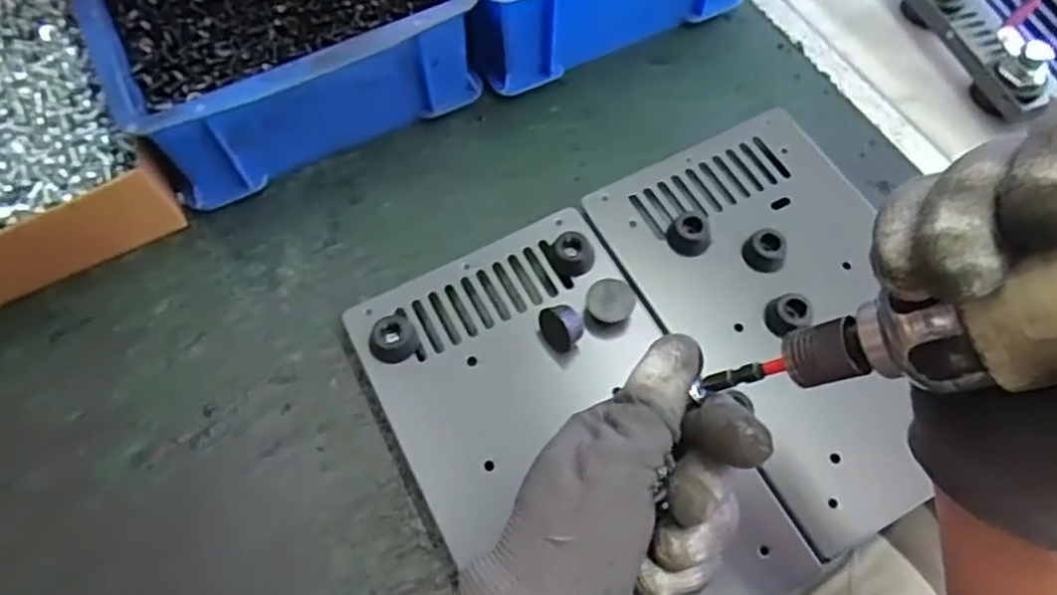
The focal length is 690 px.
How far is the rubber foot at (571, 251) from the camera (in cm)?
38.2
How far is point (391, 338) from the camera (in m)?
0.353
